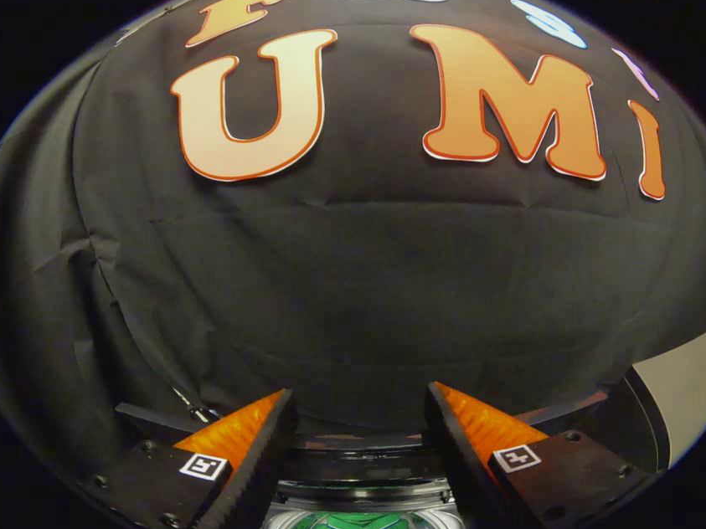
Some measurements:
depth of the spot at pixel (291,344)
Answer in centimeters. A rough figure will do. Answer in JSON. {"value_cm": 55}
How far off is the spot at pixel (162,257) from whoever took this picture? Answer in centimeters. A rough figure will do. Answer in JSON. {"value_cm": 50}
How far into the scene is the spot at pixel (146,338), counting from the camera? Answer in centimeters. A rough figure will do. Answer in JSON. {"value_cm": 49}
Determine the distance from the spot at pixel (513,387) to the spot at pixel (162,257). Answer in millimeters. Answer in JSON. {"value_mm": 947}
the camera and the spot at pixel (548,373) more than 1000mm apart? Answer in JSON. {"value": false}
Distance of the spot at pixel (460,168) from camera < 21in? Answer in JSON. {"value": true}
